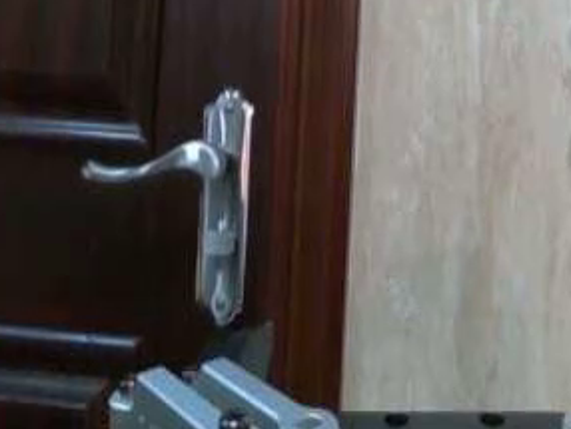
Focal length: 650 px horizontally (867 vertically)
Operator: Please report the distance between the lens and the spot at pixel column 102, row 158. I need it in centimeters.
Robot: About 59 centimeters.
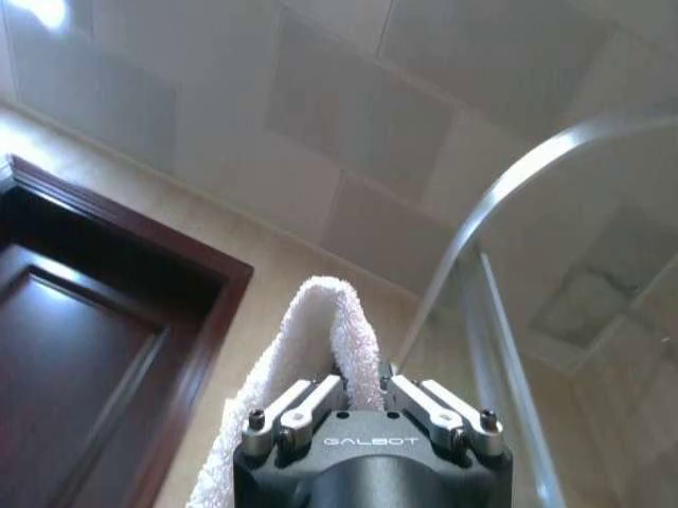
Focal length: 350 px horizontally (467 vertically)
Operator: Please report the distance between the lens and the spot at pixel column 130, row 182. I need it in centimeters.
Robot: About 126 centimeters.
